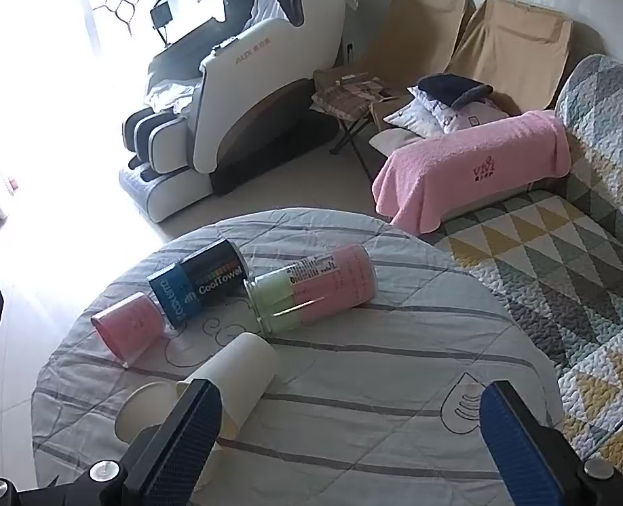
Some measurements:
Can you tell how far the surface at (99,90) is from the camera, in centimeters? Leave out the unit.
247.7
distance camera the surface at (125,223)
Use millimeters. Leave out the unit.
1962
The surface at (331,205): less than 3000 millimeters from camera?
yes
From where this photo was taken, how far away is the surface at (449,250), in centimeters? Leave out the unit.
97.9
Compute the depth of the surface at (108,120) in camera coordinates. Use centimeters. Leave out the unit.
263.8
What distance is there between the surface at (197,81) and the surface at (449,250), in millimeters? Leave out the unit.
1649
